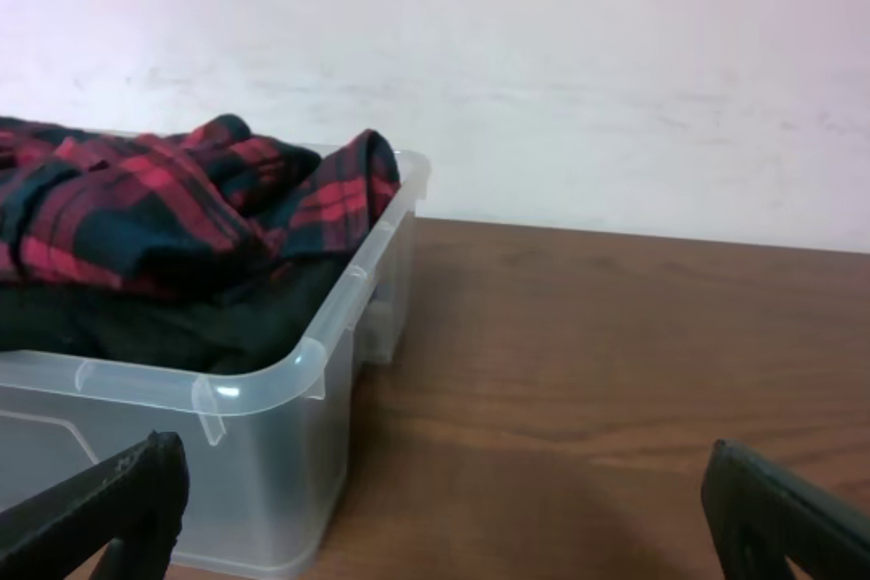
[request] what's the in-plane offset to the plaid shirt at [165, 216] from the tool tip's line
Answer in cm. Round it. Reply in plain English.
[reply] 12 cm left and 1 cm up to line up with the plaid shirt.
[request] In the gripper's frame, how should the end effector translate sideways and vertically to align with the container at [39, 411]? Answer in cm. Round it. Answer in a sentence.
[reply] Aligning the claw with the container at [39, 411] in the end effector's frame takes 15 cm left and 5 cm down.
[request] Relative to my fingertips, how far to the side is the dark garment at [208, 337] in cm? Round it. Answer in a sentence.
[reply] That's 10 cm left.
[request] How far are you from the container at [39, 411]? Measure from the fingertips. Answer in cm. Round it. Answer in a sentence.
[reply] It measures 18 cm.
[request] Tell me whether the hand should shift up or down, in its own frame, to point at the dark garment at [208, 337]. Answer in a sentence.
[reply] For pointing at the dark garment at [208, 337], the required vertical shift in gripper coordinates is down.
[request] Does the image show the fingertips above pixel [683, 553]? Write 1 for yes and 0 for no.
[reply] 1.
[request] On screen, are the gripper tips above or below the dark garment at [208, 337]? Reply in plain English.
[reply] In the picture, the gripper tips are below the dark garment at [208, 337].
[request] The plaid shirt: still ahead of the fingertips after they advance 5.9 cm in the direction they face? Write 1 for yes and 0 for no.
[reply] 1
